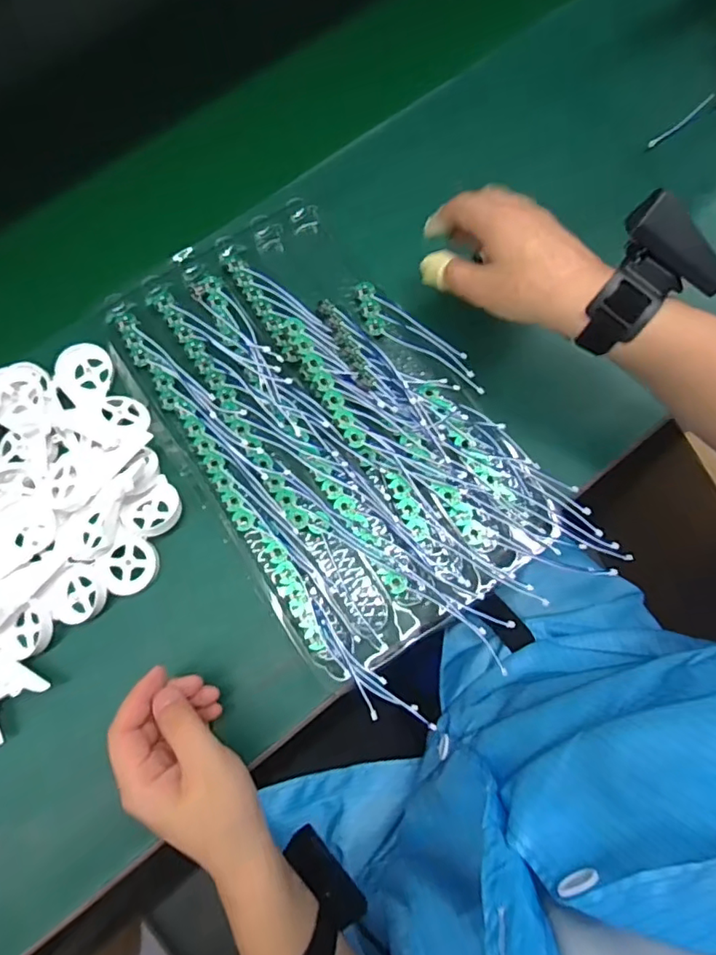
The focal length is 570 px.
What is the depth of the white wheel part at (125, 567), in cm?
43.6
